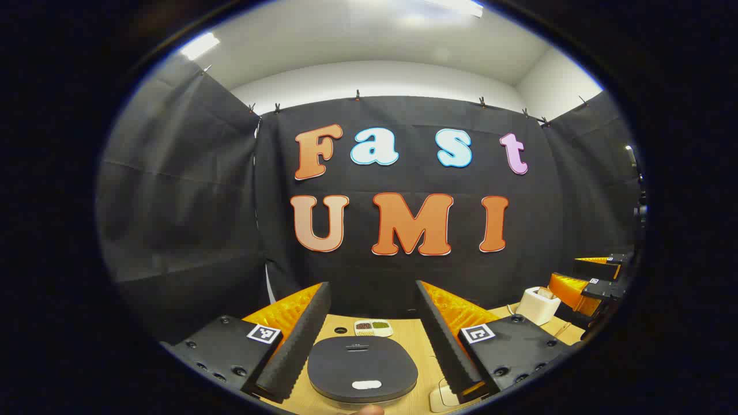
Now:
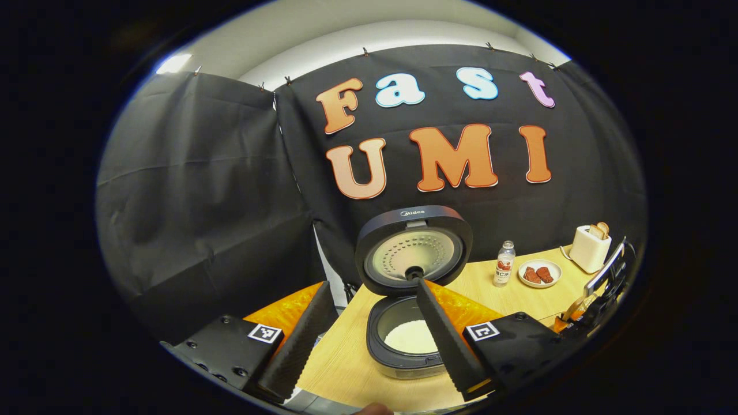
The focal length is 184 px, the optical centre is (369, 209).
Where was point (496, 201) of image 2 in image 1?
[445, 268]
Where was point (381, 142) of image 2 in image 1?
[345, 200]
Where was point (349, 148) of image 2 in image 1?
[313, 200]
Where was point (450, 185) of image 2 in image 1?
[403, 251]
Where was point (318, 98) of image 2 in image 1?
[297, 138]
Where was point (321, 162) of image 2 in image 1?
[284, 205]
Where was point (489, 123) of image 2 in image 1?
[453, 193]
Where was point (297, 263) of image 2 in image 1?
[245, 297]
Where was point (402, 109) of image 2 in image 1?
[372, 169]
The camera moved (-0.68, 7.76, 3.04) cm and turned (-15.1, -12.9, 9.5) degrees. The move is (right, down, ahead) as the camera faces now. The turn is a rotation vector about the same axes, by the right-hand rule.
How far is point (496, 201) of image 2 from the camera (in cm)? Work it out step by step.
Same point in image 1: (445, 268)
Lens distortion: too large to triangulate
Estimated depth ≈ 67.8 cm
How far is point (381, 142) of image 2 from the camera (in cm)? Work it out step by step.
Same point in image 1: (345, 200)
Lens distortion: too large to triangulate
Estimated depth ≈ 84.0 cm
